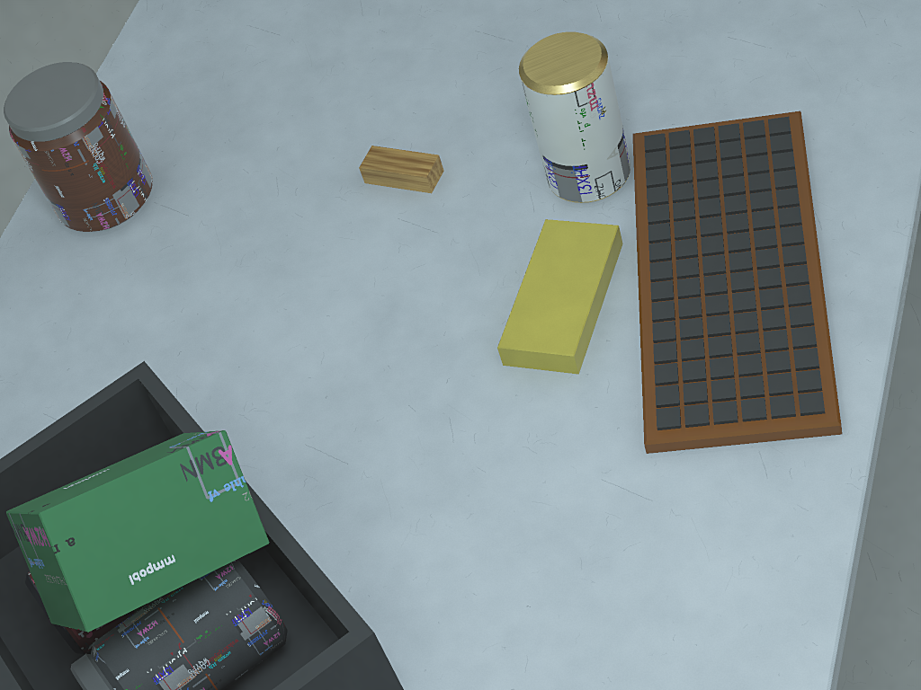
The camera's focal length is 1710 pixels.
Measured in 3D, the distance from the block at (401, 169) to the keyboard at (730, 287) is thirty centimetres.
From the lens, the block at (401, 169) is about one hundred thirty-six centimetres away.
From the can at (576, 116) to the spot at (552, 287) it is thirteen centimetres.
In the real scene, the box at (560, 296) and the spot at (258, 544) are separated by thirty centimetres, point to point.
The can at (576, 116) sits one hundred twenty-five centimetres from the camera.
